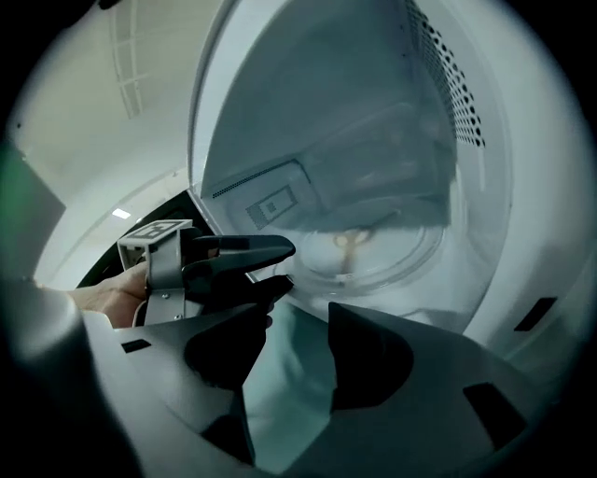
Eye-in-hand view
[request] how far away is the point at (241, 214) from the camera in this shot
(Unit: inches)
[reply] About 10 inches
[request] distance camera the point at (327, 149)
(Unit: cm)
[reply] About 28 centimeters
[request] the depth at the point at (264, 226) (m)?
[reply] About 0.30 meters
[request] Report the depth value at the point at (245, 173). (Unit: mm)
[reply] About 232 millimeters
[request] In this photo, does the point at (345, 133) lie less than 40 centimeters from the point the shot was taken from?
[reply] Yep
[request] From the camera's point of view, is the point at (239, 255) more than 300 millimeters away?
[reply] Nope
